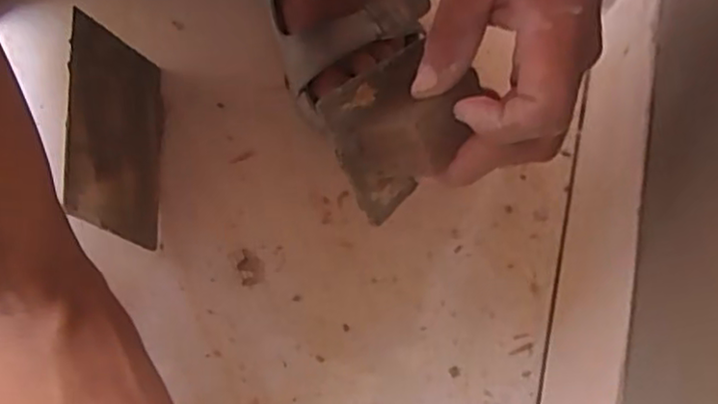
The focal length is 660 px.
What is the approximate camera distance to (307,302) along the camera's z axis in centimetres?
43.8

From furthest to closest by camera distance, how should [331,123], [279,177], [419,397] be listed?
1. [279,177]
2. [419,397]
3. [331,123]

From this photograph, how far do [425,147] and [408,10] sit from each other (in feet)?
0.815

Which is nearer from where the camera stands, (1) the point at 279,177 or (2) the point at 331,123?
(2) the point at 331,123

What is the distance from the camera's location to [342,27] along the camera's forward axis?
506 millimetres

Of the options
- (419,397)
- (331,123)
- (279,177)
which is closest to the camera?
(331,123)

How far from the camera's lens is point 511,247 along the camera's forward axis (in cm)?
48.0

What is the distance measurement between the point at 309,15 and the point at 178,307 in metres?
0.241

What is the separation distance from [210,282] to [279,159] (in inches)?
4.33

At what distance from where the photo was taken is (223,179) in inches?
18.69

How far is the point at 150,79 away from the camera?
49.8 centimetres

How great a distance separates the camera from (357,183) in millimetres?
334

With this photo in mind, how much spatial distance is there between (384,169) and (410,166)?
0.018 m

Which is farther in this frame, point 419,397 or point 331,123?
point 419,397

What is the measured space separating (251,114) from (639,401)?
320 mm

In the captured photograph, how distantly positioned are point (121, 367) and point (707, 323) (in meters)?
0.232

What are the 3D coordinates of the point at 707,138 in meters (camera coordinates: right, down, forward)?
(0.153, -0.028, 0.343)

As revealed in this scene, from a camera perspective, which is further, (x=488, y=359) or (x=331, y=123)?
(x=488, y=359)

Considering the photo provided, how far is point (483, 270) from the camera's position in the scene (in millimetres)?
468

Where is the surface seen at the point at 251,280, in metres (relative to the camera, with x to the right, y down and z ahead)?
(-0.074, 0.053, 0.436)

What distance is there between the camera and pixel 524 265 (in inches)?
18.68

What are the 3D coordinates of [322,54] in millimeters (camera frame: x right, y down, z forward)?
(-31, -110, 503)

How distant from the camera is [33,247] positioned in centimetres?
24.5
